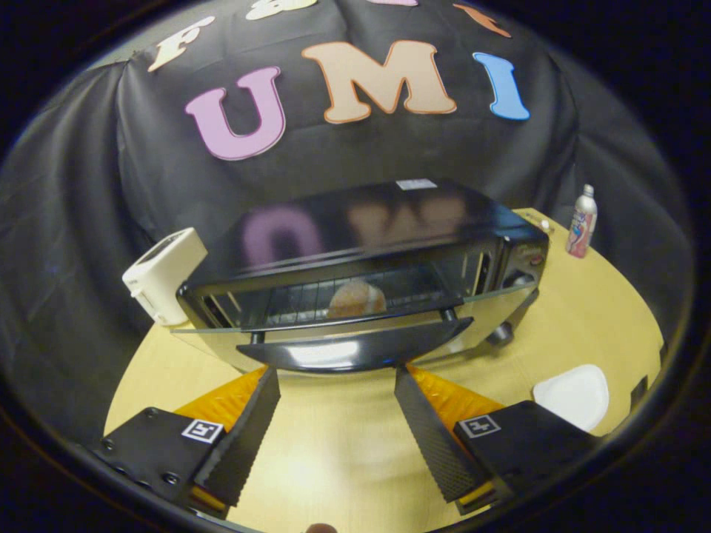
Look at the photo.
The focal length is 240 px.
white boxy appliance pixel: 164,274
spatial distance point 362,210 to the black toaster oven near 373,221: 3.8 centimetres.
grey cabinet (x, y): Grey cabinet not visible.
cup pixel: No cup in this image.
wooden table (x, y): 335,451
